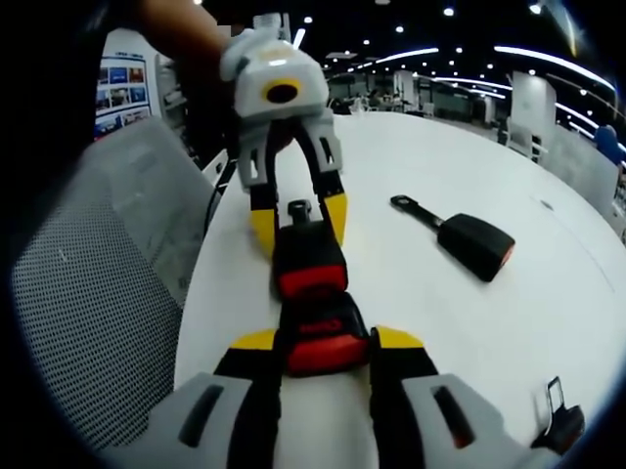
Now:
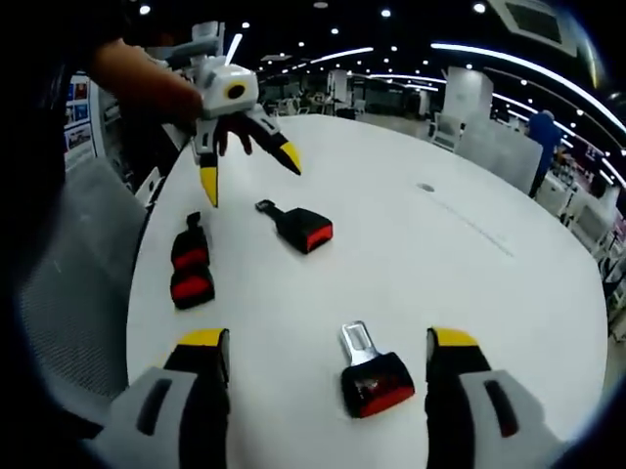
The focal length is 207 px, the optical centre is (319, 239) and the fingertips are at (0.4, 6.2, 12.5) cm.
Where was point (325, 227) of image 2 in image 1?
[510, 246]
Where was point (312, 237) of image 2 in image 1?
[504, 259]
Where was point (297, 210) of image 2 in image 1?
[462, 217]
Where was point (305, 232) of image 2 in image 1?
[495, 250]
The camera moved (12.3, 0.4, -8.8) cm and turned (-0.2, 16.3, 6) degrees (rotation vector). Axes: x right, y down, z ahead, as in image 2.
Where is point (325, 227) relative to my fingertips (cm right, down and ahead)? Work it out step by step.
In image 1: (510, 246)
Lens distortion: too large to triangulate
Depth ≈ 25.7 cm
Right of the camera = (x − centre x) × depth / focal length = (325 − 319) × 25.7 / 207 = 0.7 cm
Down from the camera = (y − centre y) × depth / focal length = (227 − 239) × 25.7 / 207 = -1.5 cm
From the fingertips = (right, down, depth) − fingertips = (0.7, -1.5, 25.7) − (0.4, 6.2, 12.5) = (0.3, -7.7, 13.2) cm
Between the fingers? no
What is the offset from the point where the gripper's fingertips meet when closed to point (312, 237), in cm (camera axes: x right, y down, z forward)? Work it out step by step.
In image 1: (504, 259)
Lens distortion: too large to triangulate
Depth ≈ 24.9 cm
Right of the camera = (x − centre x) × depth / focal length = (312 − 319) × 24.9 / 207 = -0.8 cm
Down from the camera = (y − centre y) × depth / focal length = (237 − 239) × 24.9 / 207 = -0.2 cm
From the fingertips = (right, down, depth) − fingertips = (-0.8, -0.2, 24.9) − (0.4, 6.2, 12.5) = (-1.2, -6.4, 12.4) cm
Between the fingers? no
